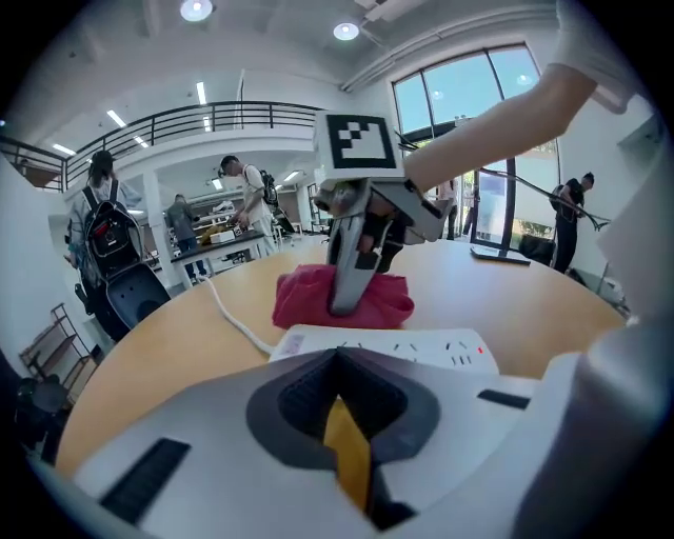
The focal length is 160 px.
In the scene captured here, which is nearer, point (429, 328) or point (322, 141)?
point (322, 141)

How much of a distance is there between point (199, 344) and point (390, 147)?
12.20 inches

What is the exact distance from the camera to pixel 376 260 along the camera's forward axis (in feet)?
0.456

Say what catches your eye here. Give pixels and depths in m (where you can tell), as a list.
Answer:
- cloth (304, 300): 0.161 m
- strip (390, 346)

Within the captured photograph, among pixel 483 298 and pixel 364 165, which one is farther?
pixel 483 298

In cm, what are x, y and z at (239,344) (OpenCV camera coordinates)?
(-11.7, 9.1, 16.5)

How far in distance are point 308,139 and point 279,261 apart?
13.127 ft

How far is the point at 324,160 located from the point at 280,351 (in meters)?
0.161

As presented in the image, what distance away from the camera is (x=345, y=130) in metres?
0.106

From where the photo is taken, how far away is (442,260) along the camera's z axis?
34.5 cm

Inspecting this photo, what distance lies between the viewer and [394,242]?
0.555ft

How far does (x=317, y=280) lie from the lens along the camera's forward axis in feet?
0.534

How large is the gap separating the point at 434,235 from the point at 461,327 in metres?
0.111

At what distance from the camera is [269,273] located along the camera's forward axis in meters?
0.385

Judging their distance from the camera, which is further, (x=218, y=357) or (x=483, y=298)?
(x=483, y=298)

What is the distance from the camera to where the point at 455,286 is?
230 millimetres

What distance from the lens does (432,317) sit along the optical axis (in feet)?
0.579

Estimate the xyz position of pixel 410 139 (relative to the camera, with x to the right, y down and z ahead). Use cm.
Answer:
(193.5, -344.0, 326.5)
